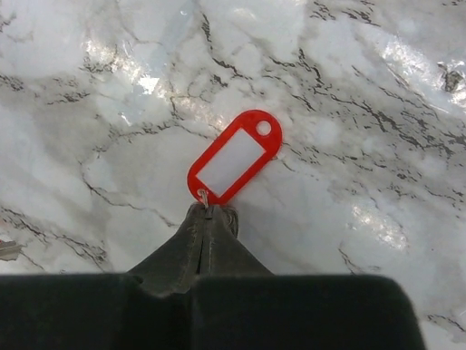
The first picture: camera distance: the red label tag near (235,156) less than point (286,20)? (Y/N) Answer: N
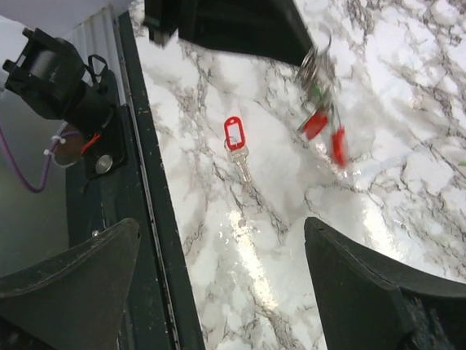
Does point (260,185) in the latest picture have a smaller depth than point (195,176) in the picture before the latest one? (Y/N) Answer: N
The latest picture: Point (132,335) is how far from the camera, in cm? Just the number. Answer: 34.0
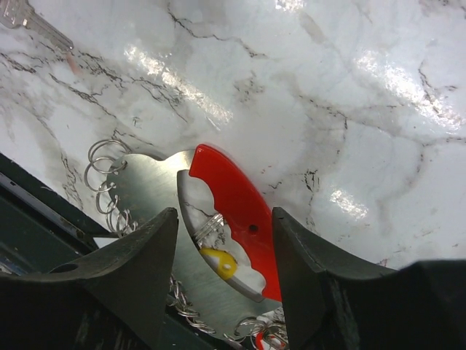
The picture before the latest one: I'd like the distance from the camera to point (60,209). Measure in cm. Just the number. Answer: 46.2
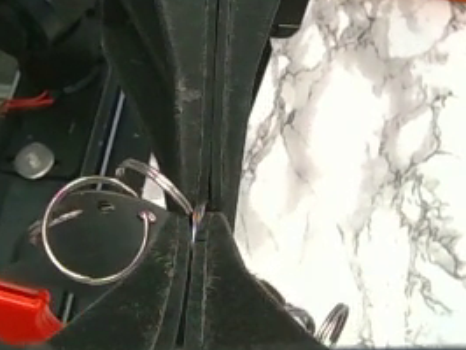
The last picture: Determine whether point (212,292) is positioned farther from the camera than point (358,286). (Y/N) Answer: N
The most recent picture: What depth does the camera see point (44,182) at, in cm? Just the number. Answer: 51.2
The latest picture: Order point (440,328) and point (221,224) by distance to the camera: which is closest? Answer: point (221,224)
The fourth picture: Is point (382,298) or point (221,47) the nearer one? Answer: point (221,47)
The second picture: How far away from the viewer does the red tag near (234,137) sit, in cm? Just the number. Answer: 38.9
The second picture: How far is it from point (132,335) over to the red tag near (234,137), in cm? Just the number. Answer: 25.1
